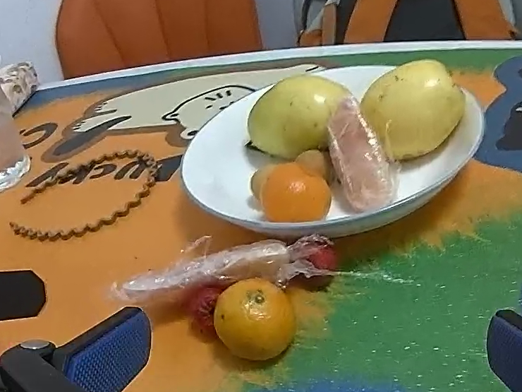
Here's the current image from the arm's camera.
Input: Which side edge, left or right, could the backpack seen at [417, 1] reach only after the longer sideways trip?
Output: left
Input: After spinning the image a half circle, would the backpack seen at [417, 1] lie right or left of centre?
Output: left
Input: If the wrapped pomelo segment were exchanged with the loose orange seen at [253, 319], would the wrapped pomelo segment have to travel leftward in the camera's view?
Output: yes
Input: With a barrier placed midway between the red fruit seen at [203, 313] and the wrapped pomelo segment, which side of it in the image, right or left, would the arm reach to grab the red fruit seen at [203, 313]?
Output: left
